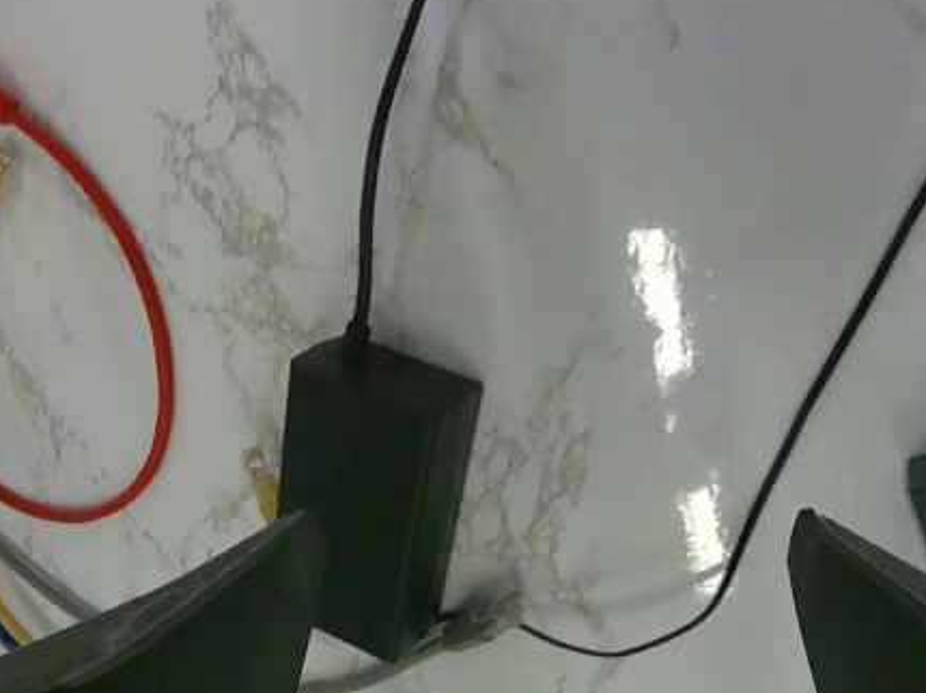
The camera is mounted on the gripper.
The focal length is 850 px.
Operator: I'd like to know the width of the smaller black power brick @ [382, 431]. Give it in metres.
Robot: around 0.06 m
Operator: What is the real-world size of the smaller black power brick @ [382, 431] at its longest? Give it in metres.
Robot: around 0.11 m
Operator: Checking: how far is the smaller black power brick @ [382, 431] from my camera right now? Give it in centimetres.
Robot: around 27 cm
